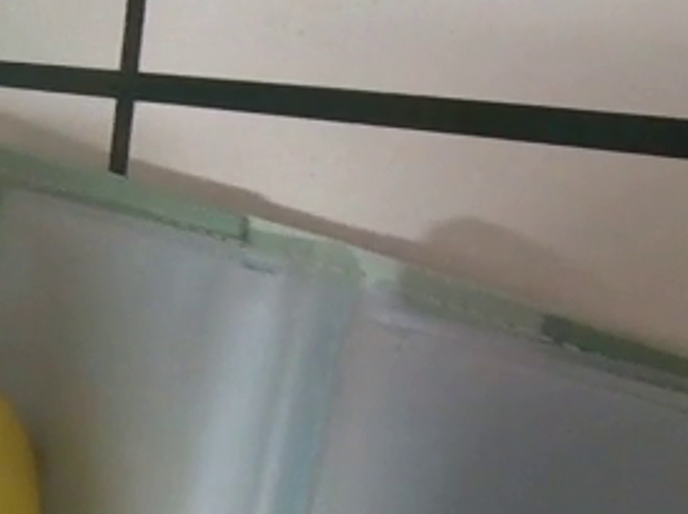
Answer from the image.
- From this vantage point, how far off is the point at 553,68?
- 107 millimetres
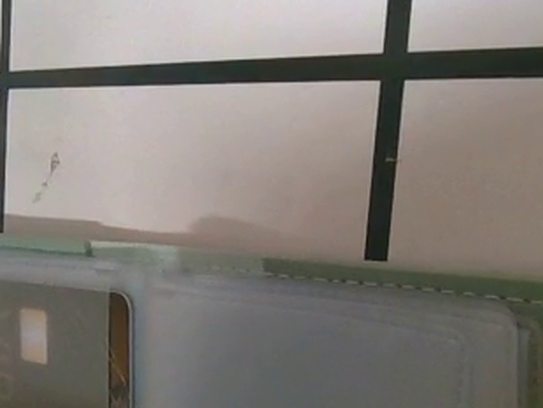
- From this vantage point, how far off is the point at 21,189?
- 158 millimetres
